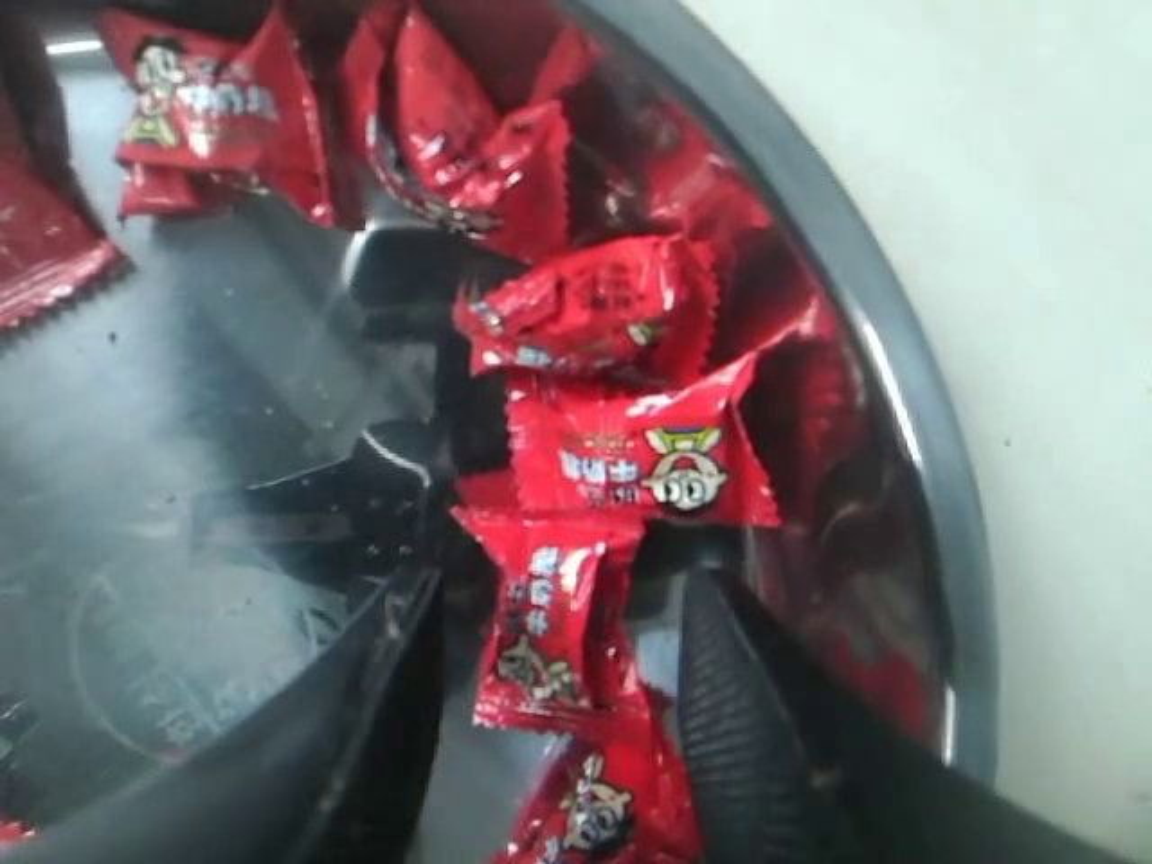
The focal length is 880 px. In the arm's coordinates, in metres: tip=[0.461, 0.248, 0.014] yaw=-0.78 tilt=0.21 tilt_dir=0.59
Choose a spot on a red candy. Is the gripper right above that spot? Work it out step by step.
Red candy: pixel (657, 454)
Going straight down, the gripper lands at: (565, 607)
Offset right in the picture ≈ 0.014 m
Offset up in the picture ≈ 0.022 m
Picture right, in the arm's axes = (cos(yaw), sin(yaw)) = (cos(-0.78), sin(-0.78)) = (0.711, -0.703)
Picture up, in the arm's axes = (-sin(yaw), cos(yaw)) = (0.703, 0.711)
Move = offset right · picture right + offset up · picture up = 0.014 · (0.711, -0.703) + 0.022 · (0.703, 0.711) = (0.025, 0.006) m
Target = tip + move = (0.461, 0.248) + (0.025, 0.006) = (0.486, 0.254) m
Distance to move = √(0.025² + 0.006²) = 0.026 m
Lined up (within 0.02 m)? 0.026 ≥ 0.02, so no
